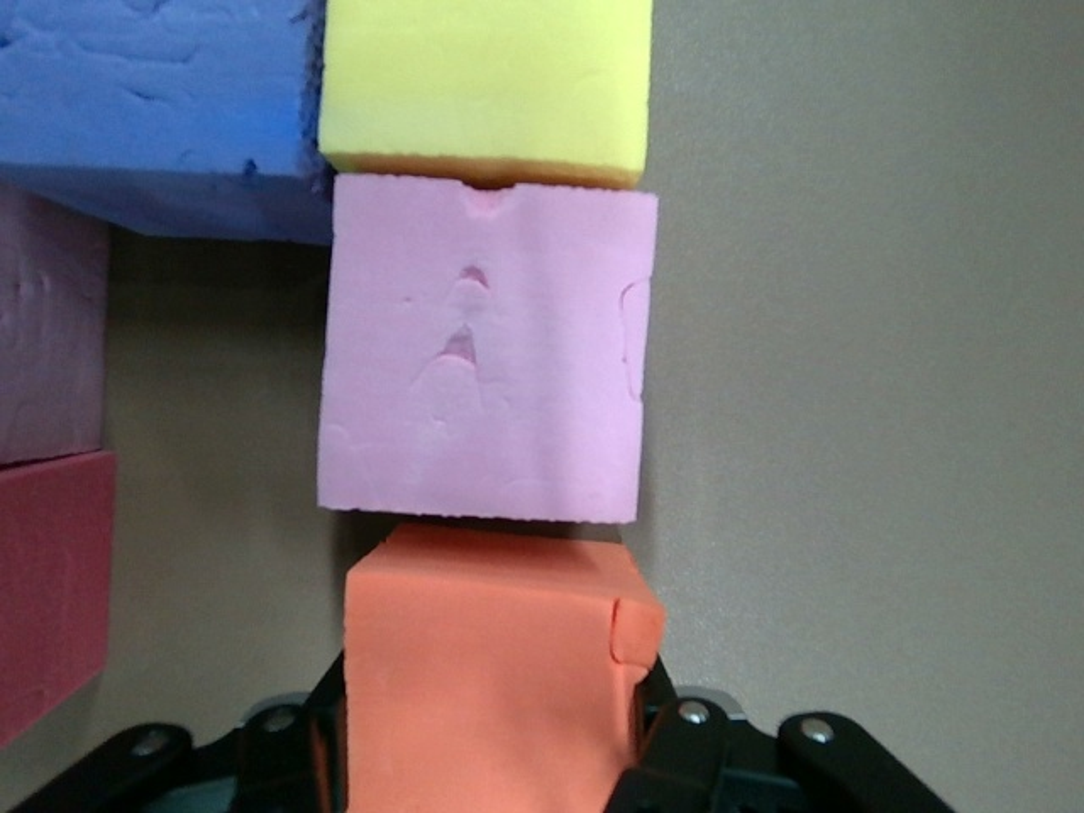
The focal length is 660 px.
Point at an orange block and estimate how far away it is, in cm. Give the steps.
Location: (502, 651)
Edge pixels: (346, 669), (649, 669)
Size in the image = 649 - 346 = 303 px
Actual size: about 5.8 cm
Distance from the camera = focal length * actual size / size in the image = 660 * 5.8 / 303 = 12.6 cm
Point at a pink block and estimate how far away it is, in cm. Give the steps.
Location: (486, 314)
Edge pixels: (475, 515), (496, 192)
Size in the image = sqrt((496 - 475)^2 + (515 - 192)^2) = 324 px
Actual size: about 6.0 cm
Distance from the camera = focal length * actual size / size in the image = 660 * 6.0 / 324 = 12.2 cm
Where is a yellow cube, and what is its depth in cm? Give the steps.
Location: (492, 94)
Edge pixels: (324, 94), (647, 94)
Size in the image = 647 - 324 = 323 px
Actual size: about 5.8 cm
Distance from the camera = focal length * actual size / size in the image = 660 * 5.8 / 323 = 11.9 cm
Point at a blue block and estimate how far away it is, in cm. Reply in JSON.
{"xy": [160, 117], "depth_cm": 11.7}
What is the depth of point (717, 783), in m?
0.094
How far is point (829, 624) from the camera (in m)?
0.186
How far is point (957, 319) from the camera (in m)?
0.185
